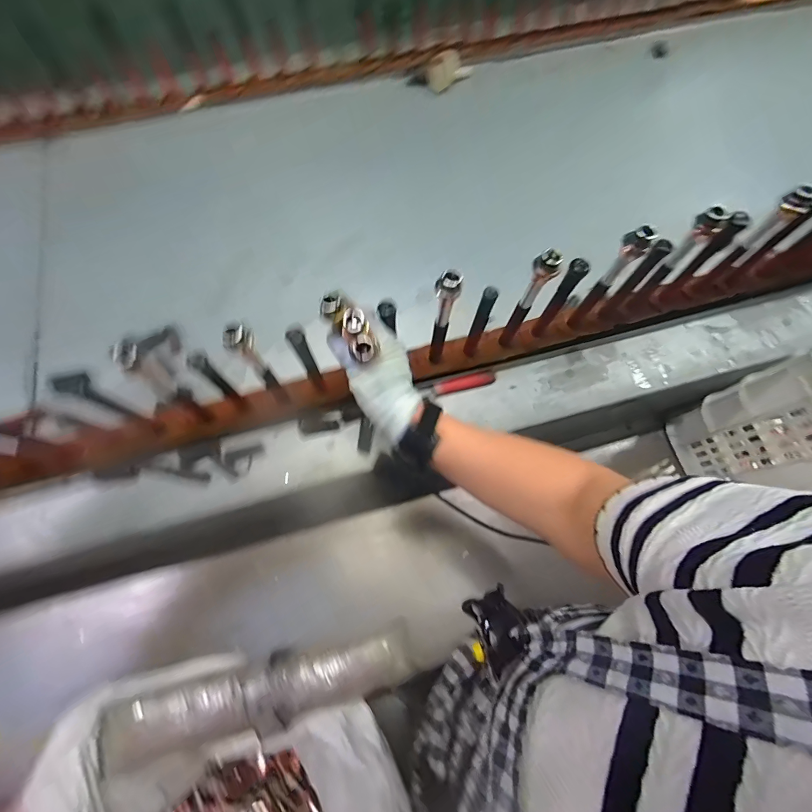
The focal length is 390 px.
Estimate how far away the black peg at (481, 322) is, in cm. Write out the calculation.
Endpoints: (493, 286), (466, 356)
Actual size ≈ 9.3 cm
Size in pixels = √((493 − 466)² + (356 − 286)²) = 75 px
Distance = focal length × actual size / size in pixels = 390 × 9.3 / 75 = 48.4 cm
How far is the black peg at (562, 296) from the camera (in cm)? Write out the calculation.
Endpoints: (585, 259), (531, 334)
Actual size ≈ 11.7 cm
Size in pixels = √((585 − 531)² + (334 − 259)²) = 92 px
Distance = focal length × actual size / size in pixels = 390 × 11.7 / 92 = 49.6 cm
